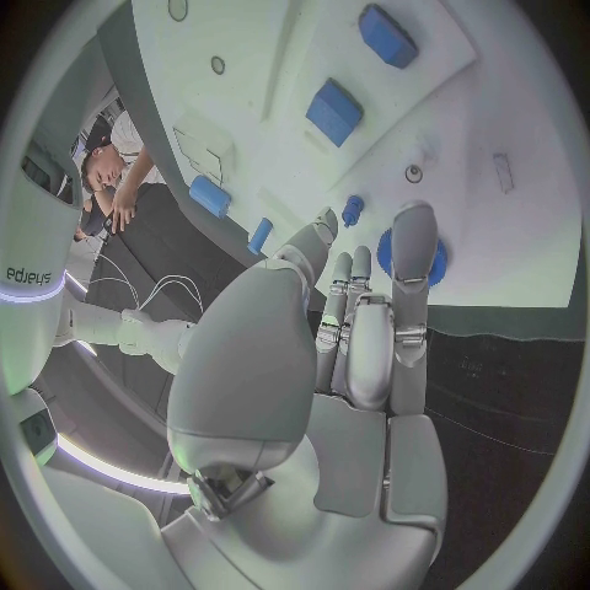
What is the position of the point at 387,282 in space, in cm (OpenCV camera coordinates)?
(10.8, -1.4, 18.4)

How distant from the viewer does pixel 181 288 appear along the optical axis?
1.09 m

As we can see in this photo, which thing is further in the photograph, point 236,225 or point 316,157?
point 236,225

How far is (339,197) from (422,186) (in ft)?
0.22

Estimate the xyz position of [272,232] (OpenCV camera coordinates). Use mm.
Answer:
(-38, -75, 237)

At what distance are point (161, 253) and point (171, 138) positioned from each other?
4.289 feet

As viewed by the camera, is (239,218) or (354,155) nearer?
(354,155)

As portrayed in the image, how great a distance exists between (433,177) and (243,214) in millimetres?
264

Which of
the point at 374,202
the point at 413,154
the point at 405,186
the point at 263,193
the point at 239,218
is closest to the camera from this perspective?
the point at 413,154

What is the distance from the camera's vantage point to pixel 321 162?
10.6 cm

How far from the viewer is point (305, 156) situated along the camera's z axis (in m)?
0.11

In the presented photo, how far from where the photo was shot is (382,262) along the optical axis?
5.75 inches

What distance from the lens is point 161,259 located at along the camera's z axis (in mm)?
1076

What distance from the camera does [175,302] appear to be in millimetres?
1058

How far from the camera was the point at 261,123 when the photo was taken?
0.10 meters

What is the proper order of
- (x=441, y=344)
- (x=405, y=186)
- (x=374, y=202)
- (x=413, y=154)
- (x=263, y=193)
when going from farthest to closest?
1. (x=441, y=344)
2. (x=263, y=193)
3. (x=374, y=202)
4. (x=405, y=186)
5. (x=413, y=154)

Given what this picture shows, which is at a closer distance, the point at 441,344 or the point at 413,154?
the point at 413,154

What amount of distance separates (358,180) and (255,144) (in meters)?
0.09

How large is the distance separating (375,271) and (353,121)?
0.490ft

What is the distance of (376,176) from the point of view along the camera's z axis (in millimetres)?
94

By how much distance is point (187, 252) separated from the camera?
119.6cm

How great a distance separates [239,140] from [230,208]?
0.16 metres

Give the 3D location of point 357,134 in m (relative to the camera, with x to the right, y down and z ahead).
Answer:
(0.033, -0.072, 0.073)
